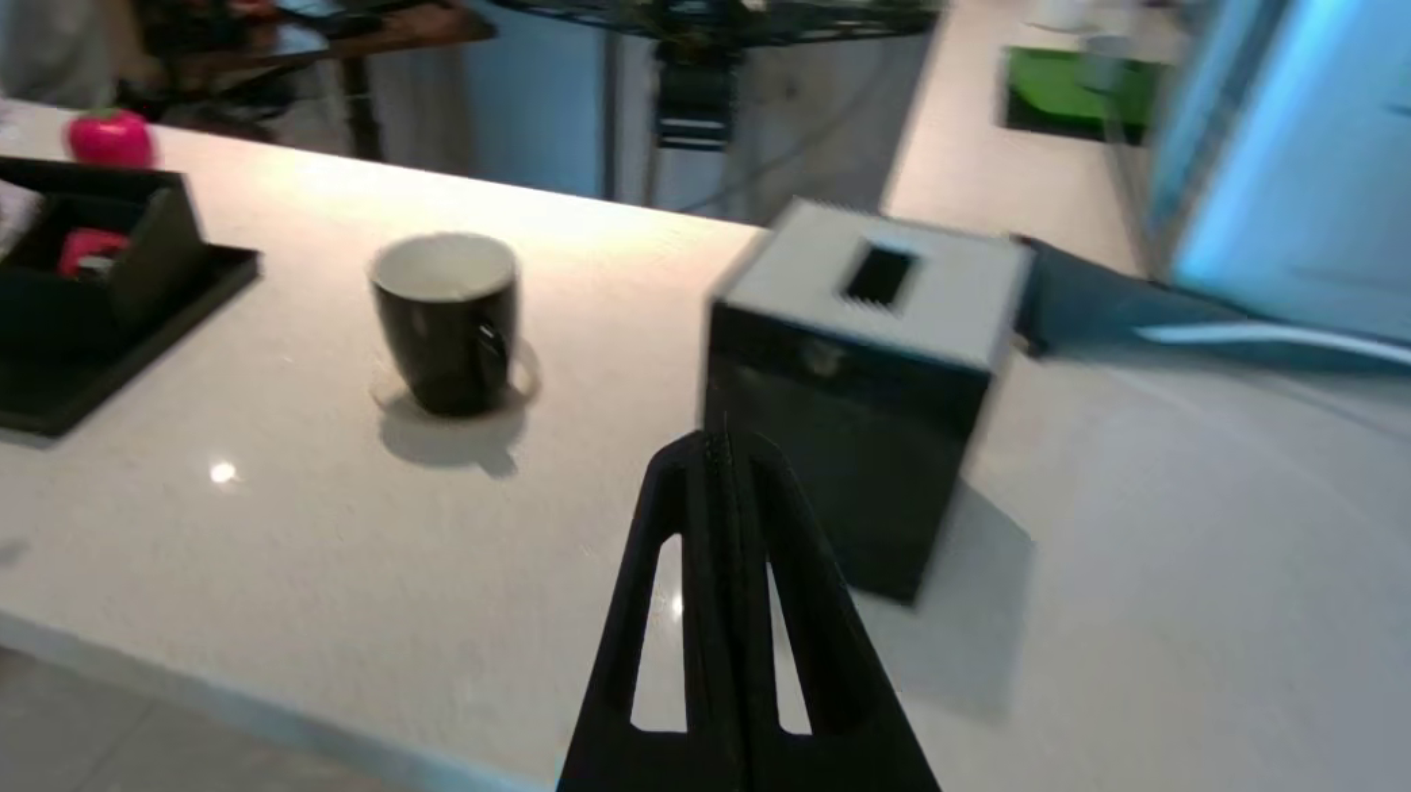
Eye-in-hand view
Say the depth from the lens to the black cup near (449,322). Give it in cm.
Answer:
The black cup near (449,322) appears at a camera distance of 50.9 cm.
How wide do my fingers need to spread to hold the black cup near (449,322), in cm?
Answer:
The black cup near (449,322) has a width of 8.4 cm.
